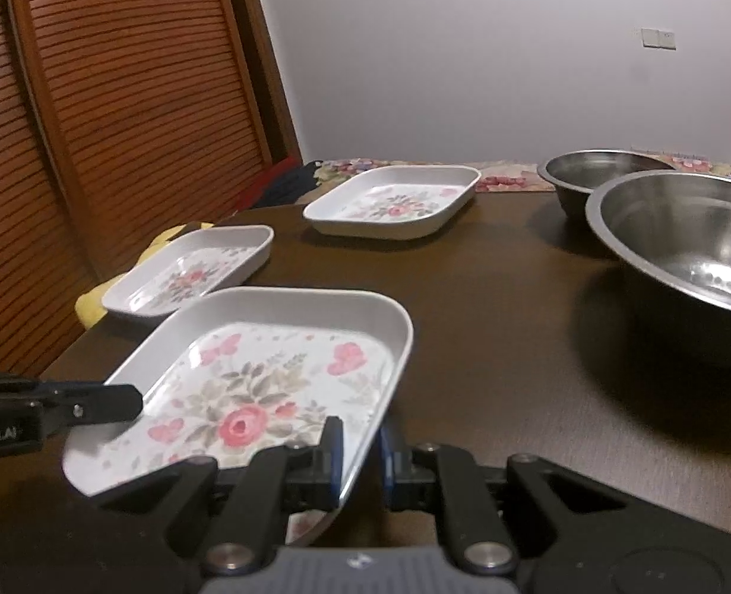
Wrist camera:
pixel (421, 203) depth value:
16.2 inches
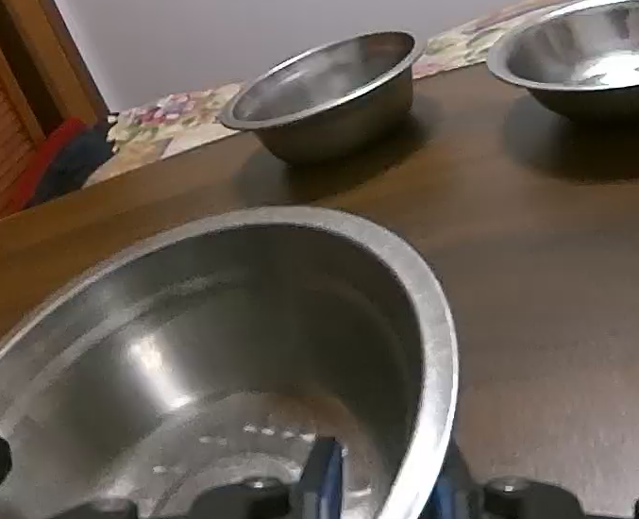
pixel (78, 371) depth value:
8.4 inches
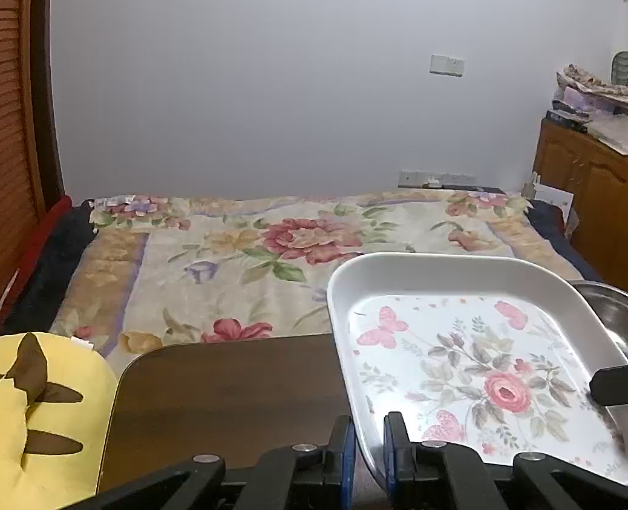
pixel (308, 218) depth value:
51.7 inches
